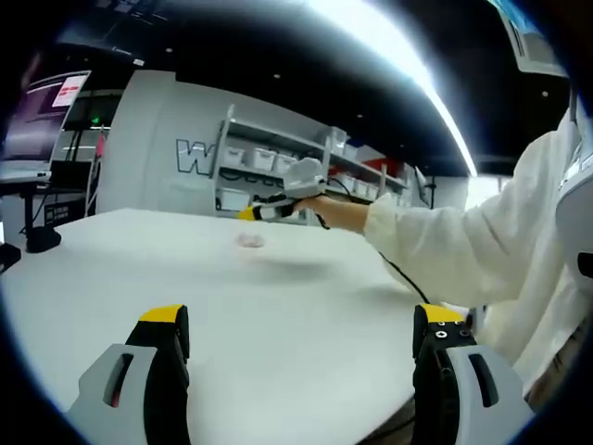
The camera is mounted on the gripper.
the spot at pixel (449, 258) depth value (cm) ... 21
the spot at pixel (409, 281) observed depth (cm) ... 26
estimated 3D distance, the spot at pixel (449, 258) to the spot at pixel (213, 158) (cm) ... 302
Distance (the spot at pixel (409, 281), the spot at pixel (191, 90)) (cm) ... 350
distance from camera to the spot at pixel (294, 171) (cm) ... 37
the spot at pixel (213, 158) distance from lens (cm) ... 263
